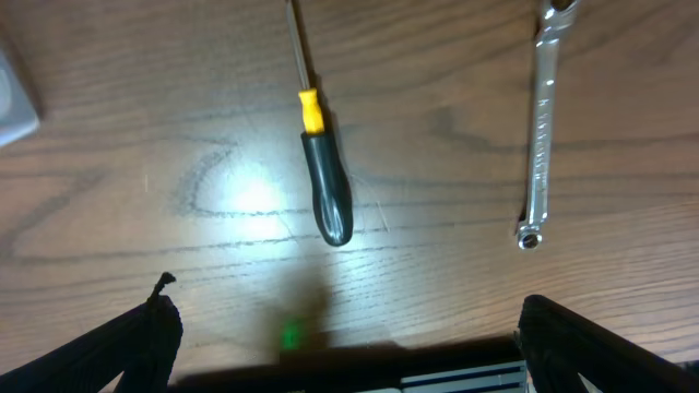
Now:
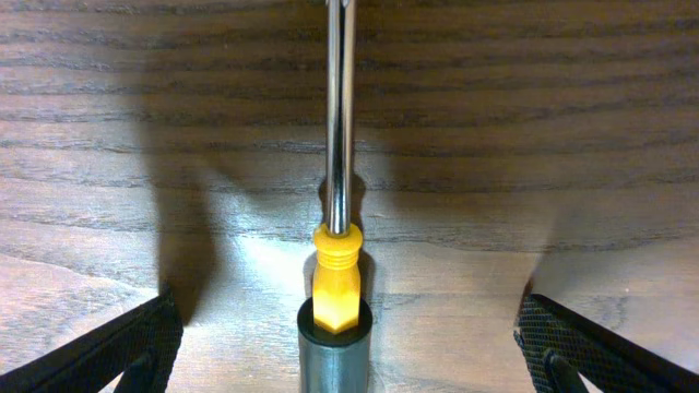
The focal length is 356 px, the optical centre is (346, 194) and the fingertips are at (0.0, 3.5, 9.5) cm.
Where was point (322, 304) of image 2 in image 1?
[307, 121]
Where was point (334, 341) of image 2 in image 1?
[314, 135]
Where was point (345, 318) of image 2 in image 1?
[317, 126]
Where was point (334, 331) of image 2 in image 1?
[314, 132]
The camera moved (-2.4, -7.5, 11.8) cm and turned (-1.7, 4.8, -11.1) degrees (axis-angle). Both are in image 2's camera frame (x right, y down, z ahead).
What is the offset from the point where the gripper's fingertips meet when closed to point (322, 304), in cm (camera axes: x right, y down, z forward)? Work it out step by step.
In image 1: (307, 121)
Lens distortion: small
Without the rotation = (307, 121) rotated by (1.7, -4.8, 11.1) degrees = (292, 100)
Disparity in y = 100 - 304 = -204 px
Pixels from centre = 100 - 194 = -94 px
Depth = (focal length * move down - pixels from centre * move ahead) / disparity = (356 * (-7.5) - (-94) * 11.8) / (-204) = (-2670 - (-1109.2)) / (-204) = -1560.8 / (-204) = 7.7 cm
Right of the camera = (x - centre x) * depth / focal length = (322 - 346) * 7.7 / 356 = -0.5 cm
Down from the camera = (y - centre y) * depth / focal length = (304 - 194) * 7.7 / 356 = 2.4 cm
From the fingertips = (right, down, depth) - fingertips = (-0.5, 2.4, 7.7) - (0.0, 3.5, 9.5) = (-0.5, -1.1, -1.8) cm
If I closed now, would that point be between the fingertips? maybe
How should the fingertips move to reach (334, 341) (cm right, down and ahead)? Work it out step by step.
In image 1: (314, 135)
Lens distortion: small
Without the rotation = (314, 135) rotated by (1.7, -4.8, 11.1) degrees = (297, 115)
Disparity in y = 115 - 341 = -226 px
Pixels from centre = 115 - 194 = -79 px
Depth = (focal length * move down - pixels from centre * move ahead) / disparity = (356 * (-7.5) - (-79) * 11.8) / (-226) = (-2670 - (-932.2)) / (-226) = -1737.8 / (-226) = 7.7 cm
Right of the camera = (x - centre x) * depth / focal length = (334 - 346) * 7.7 / 356 = -0.3 cm
Down from the camera = (y - centre y) * depth / focal length = (341 - 194) * 7.7 / 356 = 3.2 cm
From the fingertips = (right, down, depth) - fingertips = (-0.3, 3.2, 7.7) - (0.0, 3.5, 9.5) = (-0.3, -0.3, -1.8) cm
If I closed now, would that point be between the fingertips? maybe
